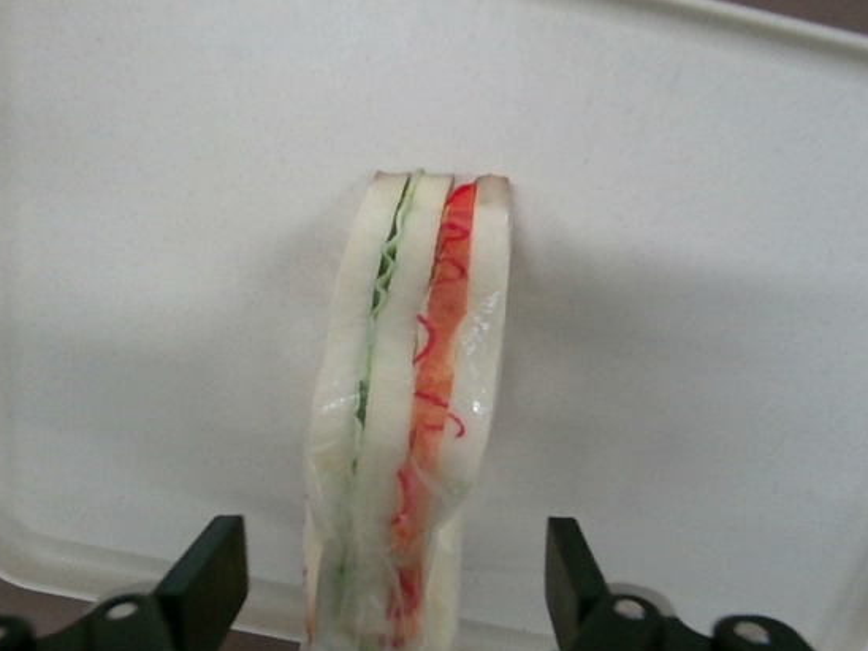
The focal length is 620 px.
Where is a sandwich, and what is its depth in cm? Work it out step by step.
Pixel: (411, 425)
Edges: (307, 427), (482, 456)
Size in pixels = √((482 - 307)² + (456 - 427)²) = 177 px
Physical size ≈ 4.5 cm
Depth = focal length × physical size / size in pixels = 620 × 4.5 / 177 = 15.8 cm
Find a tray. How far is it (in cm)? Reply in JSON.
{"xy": [173, 187], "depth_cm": 21.2}
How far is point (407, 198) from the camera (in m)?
0.194
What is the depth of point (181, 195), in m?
0.213
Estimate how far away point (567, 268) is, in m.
0.217
